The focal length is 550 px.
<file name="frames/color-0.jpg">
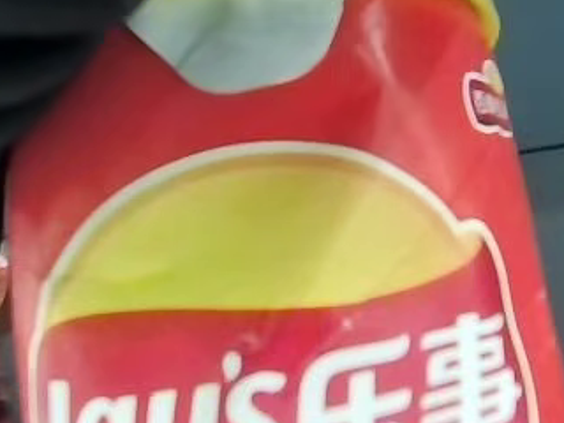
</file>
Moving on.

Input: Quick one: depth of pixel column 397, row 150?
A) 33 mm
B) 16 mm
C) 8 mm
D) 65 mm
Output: D)
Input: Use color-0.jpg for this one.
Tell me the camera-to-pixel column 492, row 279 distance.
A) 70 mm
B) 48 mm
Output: A)
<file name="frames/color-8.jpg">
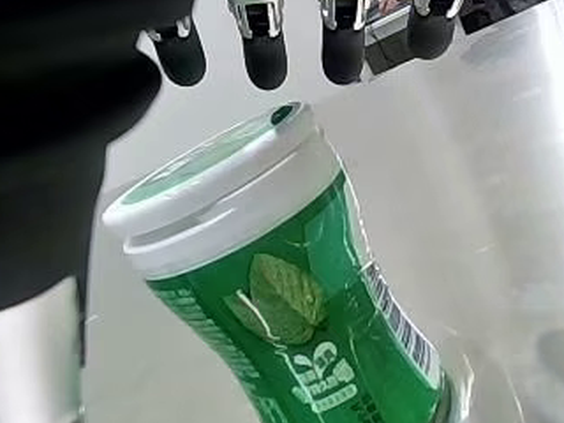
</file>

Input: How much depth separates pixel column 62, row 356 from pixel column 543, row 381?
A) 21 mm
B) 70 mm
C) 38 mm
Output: B)
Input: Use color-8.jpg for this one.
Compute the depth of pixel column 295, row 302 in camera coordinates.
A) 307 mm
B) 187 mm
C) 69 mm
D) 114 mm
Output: D)
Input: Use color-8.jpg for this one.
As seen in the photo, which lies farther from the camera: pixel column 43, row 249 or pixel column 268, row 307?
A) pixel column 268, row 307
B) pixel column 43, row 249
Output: A)
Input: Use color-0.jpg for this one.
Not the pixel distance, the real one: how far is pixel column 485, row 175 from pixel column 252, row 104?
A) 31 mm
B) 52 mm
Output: A)
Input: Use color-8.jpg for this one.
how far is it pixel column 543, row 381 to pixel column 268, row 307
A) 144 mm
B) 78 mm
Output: B)
